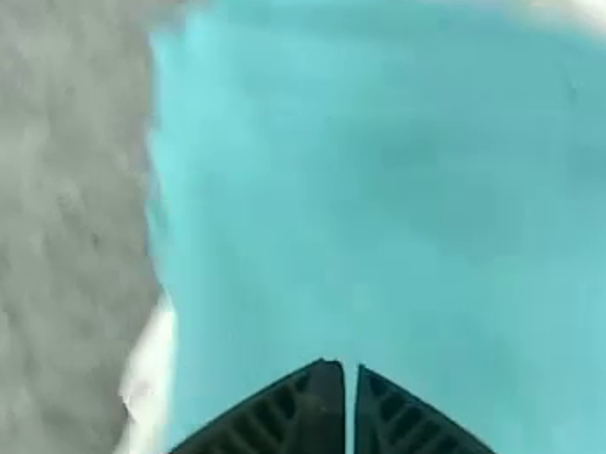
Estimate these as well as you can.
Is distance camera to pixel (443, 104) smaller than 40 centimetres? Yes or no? Yes.
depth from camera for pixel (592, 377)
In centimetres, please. 19.6 centimetres or so.
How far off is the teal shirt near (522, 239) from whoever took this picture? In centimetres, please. Close to 19.3 centimetres.
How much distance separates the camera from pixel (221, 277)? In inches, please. Approximately 7.9 inches.
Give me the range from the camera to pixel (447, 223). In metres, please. Looks like 0.194 metres.
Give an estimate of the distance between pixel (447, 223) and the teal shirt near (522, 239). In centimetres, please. Approximately 1.9 centimetres.
